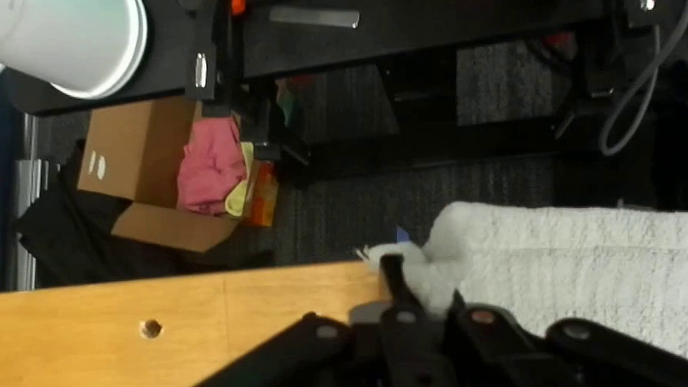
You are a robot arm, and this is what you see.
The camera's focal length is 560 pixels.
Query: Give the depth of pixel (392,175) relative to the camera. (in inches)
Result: 44.7 inches.
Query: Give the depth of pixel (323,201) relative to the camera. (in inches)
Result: 45.9 inches.
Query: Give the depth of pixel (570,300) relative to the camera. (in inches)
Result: 7.1 inches.
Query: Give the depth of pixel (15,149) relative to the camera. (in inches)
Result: 47.5 inches.
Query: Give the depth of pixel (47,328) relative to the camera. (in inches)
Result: 11.0 inches.
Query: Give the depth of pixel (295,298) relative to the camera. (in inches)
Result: 10.0 inches.
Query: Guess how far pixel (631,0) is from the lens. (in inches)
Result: 11.2 inches.
